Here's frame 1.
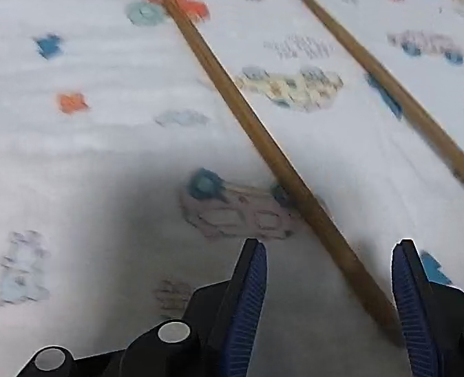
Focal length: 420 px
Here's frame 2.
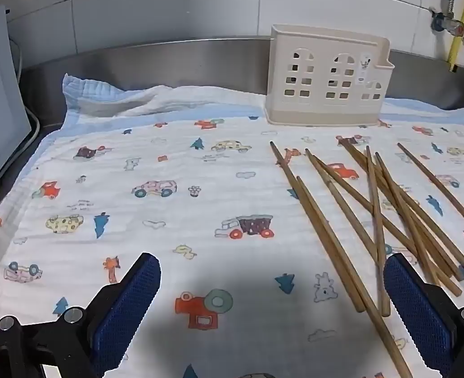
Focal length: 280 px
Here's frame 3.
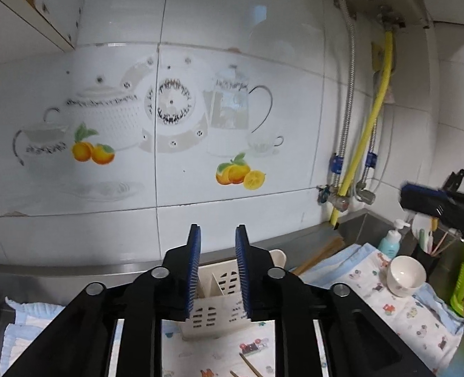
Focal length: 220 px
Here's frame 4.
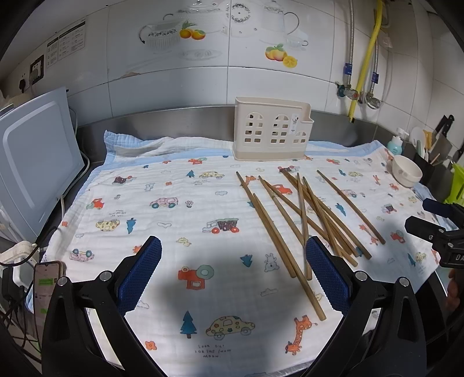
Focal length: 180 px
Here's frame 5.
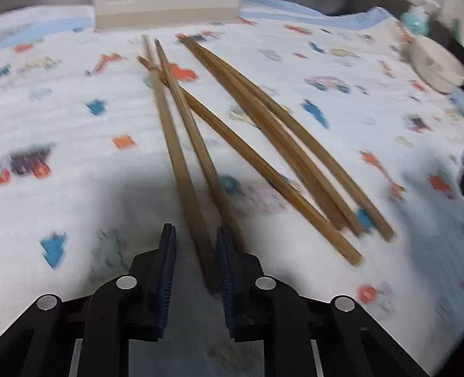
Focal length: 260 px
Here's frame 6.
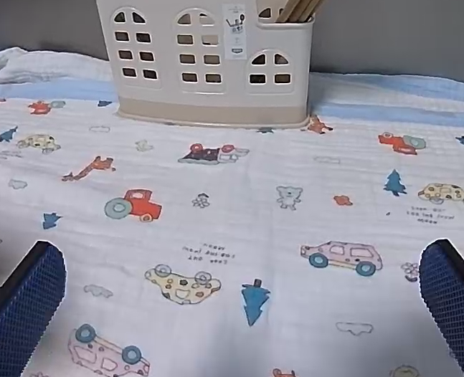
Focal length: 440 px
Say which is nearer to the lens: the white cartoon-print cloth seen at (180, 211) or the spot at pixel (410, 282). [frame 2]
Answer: I'd say the spot at pixel (410, 282).
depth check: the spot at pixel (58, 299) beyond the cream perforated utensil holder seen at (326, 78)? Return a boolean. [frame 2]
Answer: False
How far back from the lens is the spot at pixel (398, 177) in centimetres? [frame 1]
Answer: I'd say 17.3 cm.
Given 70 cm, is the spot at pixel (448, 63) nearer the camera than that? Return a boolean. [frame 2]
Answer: True
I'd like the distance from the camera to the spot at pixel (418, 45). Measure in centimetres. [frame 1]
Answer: Estimated at 23.3 cm.
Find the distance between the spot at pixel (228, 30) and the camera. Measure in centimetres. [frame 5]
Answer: Its depth is about 27.8 cm.
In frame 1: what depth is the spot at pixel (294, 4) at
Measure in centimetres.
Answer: Close to 23.5 cm.
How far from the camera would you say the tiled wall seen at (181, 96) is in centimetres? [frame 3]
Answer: The tiled wall seen at (181, 96) sits about 28.6 cm away.
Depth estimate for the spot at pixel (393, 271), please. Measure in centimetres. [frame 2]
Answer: The spot at pixel (393, 271) sits about 9.2 cm away.
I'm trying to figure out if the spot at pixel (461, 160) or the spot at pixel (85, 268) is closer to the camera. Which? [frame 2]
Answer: The closer one is the spot at pixel (85, 268).
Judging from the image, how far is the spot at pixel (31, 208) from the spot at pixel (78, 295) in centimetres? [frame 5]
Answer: Estimated: 5.8 cm.
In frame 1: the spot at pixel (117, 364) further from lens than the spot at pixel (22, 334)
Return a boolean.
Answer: False
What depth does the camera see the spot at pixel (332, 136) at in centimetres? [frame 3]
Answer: Looks like 45.4 cm.
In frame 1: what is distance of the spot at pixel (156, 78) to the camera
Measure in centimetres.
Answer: It's about 18.7 cm away.
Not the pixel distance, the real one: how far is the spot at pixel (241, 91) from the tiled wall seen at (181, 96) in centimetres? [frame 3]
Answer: About 10.0 cm, straight-line.
